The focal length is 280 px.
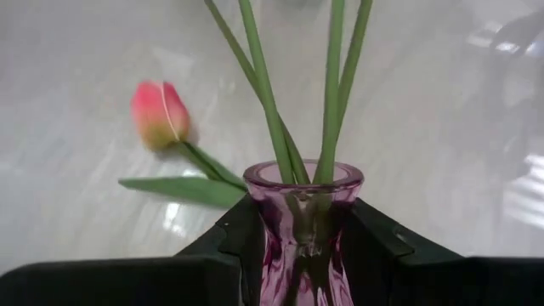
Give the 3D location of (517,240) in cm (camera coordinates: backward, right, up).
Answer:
(-22.6, 20.1, -7.0)

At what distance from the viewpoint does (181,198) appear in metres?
0.20

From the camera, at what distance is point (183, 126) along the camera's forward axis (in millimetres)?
196

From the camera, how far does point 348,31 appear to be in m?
0.27

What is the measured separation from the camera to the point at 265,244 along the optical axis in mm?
81

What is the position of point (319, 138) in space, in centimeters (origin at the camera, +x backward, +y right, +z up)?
(-22.8, 3.7, 1.4)

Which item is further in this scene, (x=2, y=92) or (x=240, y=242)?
(x=2, y=92)

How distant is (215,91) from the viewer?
0.23 meters

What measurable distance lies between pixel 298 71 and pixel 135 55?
0.456 ft

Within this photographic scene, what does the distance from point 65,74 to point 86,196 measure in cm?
10.2

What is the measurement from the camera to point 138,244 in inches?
7.41

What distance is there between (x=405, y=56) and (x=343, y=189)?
241 mm

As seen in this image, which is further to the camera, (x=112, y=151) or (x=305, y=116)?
(x=305, y=116)

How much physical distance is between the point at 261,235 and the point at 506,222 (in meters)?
0.25

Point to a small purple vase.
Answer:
(303, 184)

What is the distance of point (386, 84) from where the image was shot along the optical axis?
0.831ft

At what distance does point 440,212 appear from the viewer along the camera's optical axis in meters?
0.22

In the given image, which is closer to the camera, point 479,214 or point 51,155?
point 51,155
